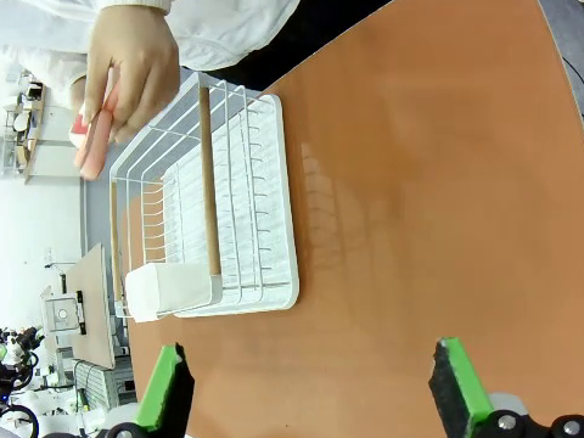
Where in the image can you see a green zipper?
Not visible
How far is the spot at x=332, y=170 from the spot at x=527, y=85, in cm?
26.8 cm
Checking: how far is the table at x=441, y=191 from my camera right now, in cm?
42.7 cm
